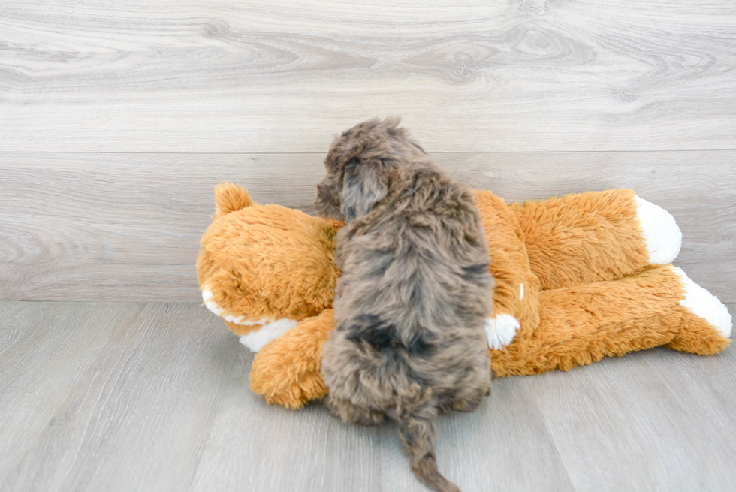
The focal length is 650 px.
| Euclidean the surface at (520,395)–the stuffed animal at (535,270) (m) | 0.141 |
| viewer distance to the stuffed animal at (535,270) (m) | 0.681 |
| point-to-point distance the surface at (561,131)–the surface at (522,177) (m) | 0.062 |
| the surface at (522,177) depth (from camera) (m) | 0.707 |
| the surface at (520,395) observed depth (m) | 0.605 |
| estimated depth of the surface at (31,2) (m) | 0.660 |
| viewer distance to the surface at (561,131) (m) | 0.688 |
